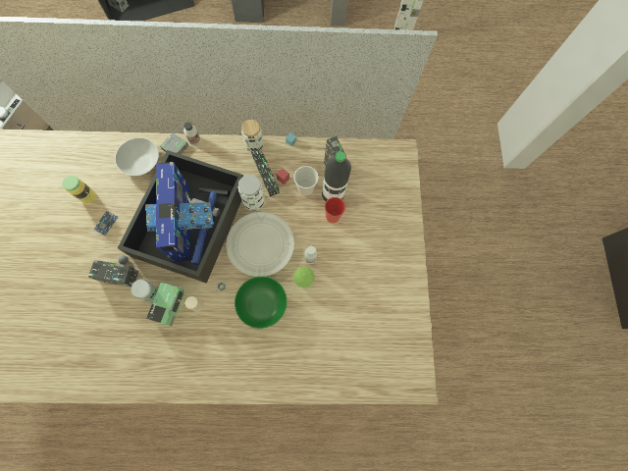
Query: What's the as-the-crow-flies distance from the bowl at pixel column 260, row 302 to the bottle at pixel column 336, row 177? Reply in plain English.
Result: A string stretched from the bowl at pixel column 260, row 302 to the bottle at pixel column 336, row 177 would measure 0.52 meters.
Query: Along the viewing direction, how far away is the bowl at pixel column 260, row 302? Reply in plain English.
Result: The bowl at pixel column 260, row 302 lies at roughly 1.45 meters from the camera.
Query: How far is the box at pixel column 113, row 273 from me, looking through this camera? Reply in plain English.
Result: The depth of the box at pixel column 113, row 273 is 1.39 meters.
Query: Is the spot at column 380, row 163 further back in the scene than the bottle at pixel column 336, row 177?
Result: yes
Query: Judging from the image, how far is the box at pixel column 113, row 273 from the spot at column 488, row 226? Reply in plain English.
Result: The actual distance between the box at pixel column 113, row 273 and the spot at column 488, row 226 is close to 1.87 meters.
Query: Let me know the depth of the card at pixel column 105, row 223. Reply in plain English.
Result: The camera sees the card at pixel column 105, row 223 at a depth of 1.52 meters.
